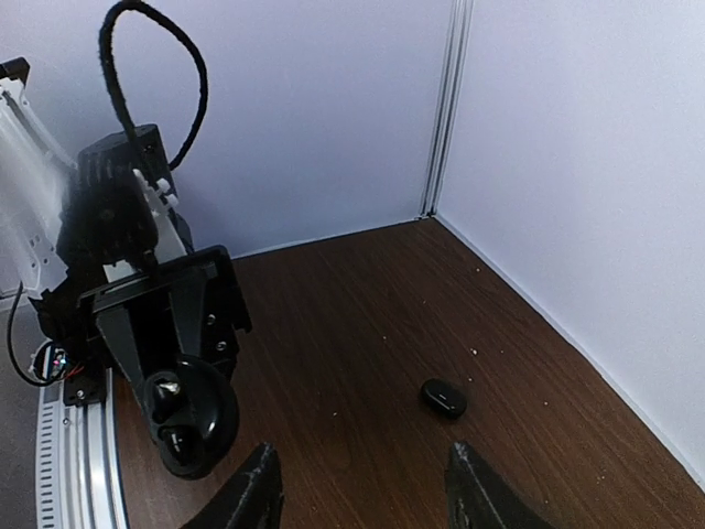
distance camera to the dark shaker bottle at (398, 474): Dark shaker bottle not visible.
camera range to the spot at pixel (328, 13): 548 millimeters.
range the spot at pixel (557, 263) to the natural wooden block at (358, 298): Not in frame.
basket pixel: Basket not found.
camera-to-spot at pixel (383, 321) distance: 589 millimeters.
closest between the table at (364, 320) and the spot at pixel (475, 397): The spot at pixel (475, 397).
